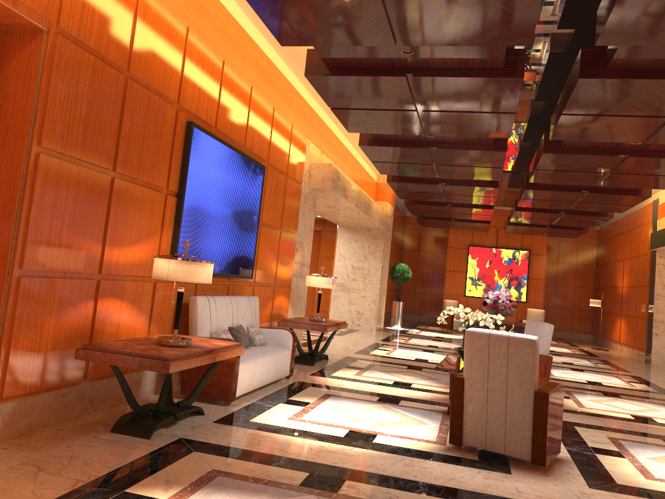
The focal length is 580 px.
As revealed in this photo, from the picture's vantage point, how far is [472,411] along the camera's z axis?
4.44 m

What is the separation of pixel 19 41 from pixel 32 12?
0.90ft

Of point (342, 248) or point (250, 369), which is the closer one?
point (250, 369)

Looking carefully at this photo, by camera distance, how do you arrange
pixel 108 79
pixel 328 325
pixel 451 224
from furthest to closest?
1. pixel 451 224
2. pixel 328 325
3. pixel 108 79

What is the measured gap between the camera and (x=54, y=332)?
3951mm

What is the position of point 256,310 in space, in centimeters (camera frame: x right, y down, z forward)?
(-90, 100, 681)

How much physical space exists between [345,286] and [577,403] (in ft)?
29.0

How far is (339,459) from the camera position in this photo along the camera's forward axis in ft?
13.0

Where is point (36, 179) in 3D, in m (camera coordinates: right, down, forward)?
(-1.90, -0.30, 3.69)

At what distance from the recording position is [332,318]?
1559 centimetres

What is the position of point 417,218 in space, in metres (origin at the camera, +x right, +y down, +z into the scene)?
(2.53, -0.23, 17.06)

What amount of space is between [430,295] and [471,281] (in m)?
2.77

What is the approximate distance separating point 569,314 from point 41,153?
20087 millimetres

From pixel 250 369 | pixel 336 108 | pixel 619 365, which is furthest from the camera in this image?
pixel 619 365

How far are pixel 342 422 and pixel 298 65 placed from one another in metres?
5.09

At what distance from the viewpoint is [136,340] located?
4439 mm

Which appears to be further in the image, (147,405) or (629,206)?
(629,206)

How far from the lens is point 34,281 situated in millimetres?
3736

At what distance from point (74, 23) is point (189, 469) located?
3018 millimetres

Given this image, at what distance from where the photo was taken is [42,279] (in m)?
3.81

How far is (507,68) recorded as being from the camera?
545 cm

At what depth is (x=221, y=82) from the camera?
6150 millimetres
